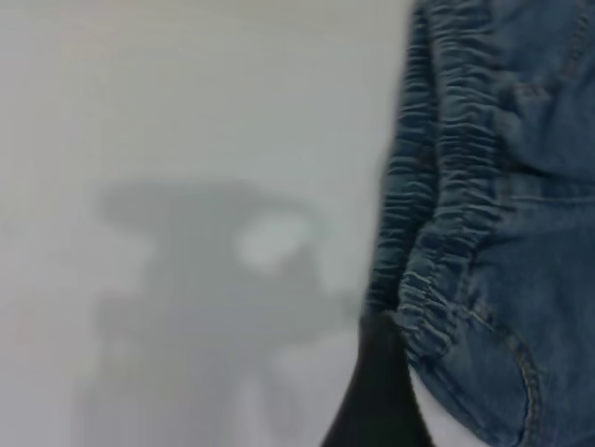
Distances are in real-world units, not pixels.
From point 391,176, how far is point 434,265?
62 mm

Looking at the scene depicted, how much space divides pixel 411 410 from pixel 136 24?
0.314 meters

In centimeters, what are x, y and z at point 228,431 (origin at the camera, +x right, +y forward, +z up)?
(-4.6, 35.1, -12.3)

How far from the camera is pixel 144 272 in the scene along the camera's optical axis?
1.118 feet

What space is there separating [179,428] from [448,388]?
170mm

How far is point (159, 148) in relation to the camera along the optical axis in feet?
1.123

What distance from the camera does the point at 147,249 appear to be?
1.119ft

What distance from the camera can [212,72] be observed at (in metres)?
0.346

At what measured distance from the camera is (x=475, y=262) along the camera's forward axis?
364 millimetres

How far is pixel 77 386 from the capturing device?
333mm

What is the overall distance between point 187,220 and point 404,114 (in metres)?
0.151

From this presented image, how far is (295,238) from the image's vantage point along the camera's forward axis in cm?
35.7

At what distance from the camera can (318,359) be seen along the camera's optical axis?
0.363 meters

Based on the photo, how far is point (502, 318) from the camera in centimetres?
36.8

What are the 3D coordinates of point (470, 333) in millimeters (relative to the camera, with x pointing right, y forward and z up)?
(106, 365, -66)

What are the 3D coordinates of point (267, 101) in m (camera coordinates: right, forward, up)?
(-0.023, 0.352, 0.080)

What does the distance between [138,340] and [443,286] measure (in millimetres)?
190
